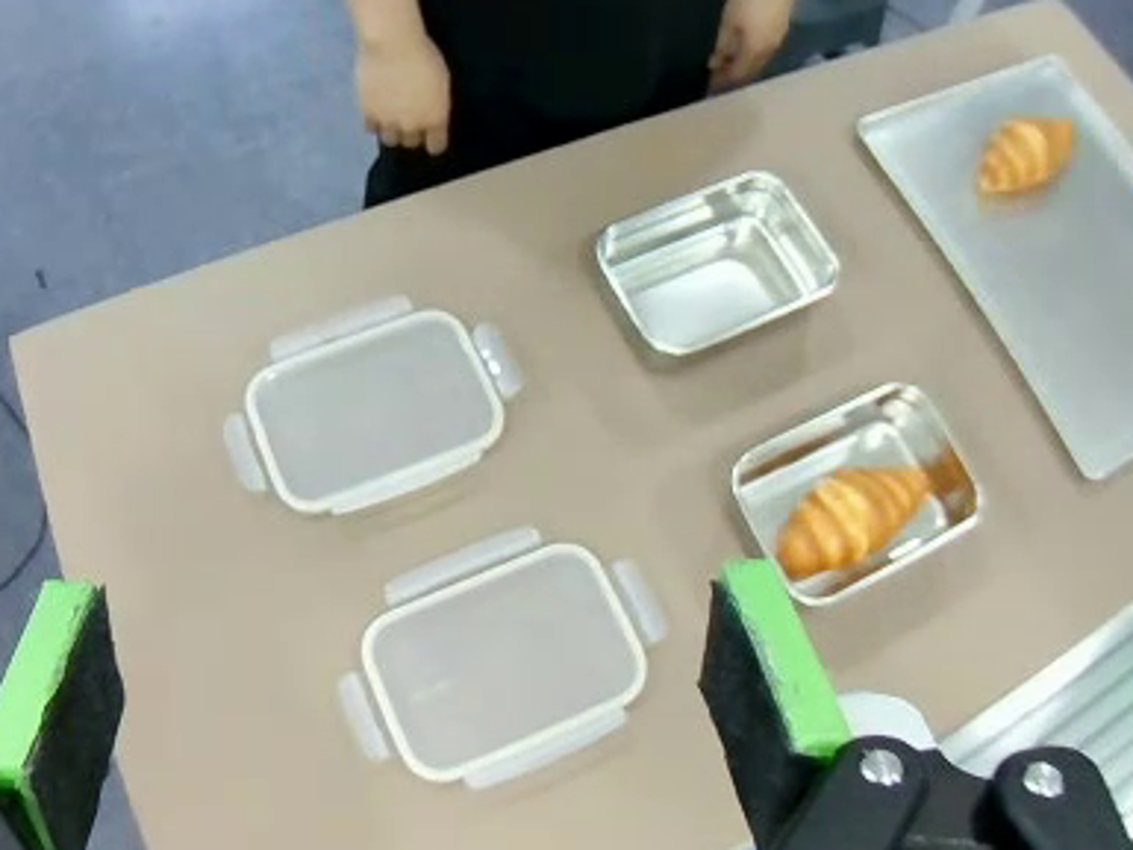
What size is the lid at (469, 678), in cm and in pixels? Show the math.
True size ~ 19.0 cm
Edges: (384, 714), (626, 613)
Size in the image = sqrt((626 - 384)**2 + (714 - 613)**2) = 262 px
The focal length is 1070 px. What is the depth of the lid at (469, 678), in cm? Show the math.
Distance = focal length * true size / size in the image = 1070 * 19.0 / 262 = 77.6 cm
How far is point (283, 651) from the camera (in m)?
0.746
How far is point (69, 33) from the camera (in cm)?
227.3
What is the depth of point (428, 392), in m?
0.839
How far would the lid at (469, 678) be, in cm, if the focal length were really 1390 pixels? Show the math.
Distance = focal length * true size / size in the image = 1390 * 19.0 / 262 = 100.8 cm
